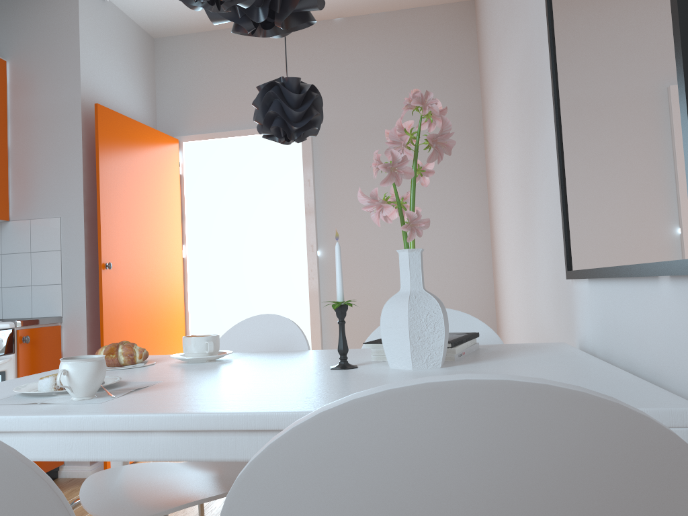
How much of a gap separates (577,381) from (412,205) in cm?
47

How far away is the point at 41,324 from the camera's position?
3101mm

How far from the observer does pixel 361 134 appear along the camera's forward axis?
395 cm

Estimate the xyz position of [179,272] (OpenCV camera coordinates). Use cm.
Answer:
(-99, 14, 403)

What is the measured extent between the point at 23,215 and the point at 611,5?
3201mm

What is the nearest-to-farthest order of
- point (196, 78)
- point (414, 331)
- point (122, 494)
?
point (414, 331)
point (122, 494)
point (196, 78)

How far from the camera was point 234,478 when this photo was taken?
1621mm

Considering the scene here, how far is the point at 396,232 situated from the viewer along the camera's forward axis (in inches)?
152

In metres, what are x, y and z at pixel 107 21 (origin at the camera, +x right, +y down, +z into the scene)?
(-1.34, -1.41, 3.65)

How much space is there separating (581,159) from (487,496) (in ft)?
3.42

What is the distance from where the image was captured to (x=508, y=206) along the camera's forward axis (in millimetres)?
2759

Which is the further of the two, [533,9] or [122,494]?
[533,9]

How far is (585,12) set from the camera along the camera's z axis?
121 cm

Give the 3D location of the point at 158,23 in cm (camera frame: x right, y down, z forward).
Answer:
(-113, -155, 404)

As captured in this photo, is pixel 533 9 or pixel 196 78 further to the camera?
pixel 196 78

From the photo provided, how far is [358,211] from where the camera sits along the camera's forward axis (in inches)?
154

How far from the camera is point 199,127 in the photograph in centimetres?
417

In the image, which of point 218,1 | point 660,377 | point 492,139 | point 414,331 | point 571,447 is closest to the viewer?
point 571,447

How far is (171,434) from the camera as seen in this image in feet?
2.82

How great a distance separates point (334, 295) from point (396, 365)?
2734 millimetres

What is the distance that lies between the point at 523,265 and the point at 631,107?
148 centimetres

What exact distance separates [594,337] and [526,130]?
39.0 inches

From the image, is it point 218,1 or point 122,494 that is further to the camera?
point 122,494
